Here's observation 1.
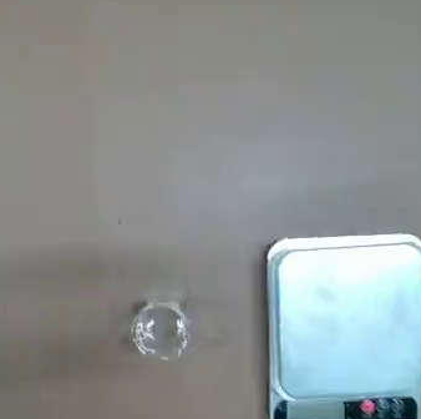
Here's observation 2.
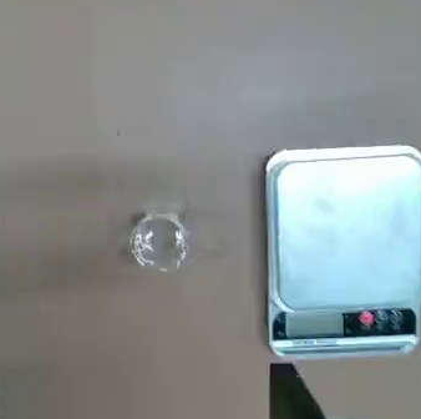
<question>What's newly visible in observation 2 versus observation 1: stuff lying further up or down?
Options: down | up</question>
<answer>down</answer>
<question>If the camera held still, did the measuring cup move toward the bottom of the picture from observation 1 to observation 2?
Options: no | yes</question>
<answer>no</answer>
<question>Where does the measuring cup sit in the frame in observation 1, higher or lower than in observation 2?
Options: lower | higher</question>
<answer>lower</answer>
